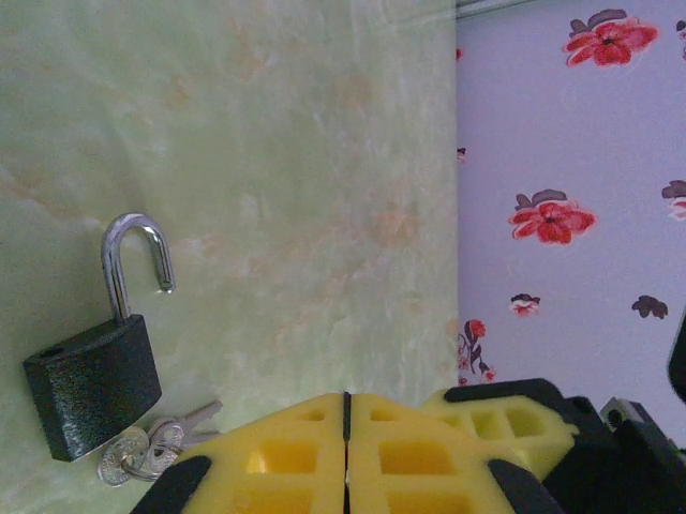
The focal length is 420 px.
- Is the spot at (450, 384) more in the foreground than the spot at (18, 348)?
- No.
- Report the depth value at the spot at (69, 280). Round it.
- 12 cm.
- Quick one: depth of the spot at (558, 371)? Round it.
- 64 cm.
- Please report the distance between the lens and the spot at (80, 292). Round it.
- 12 cm.
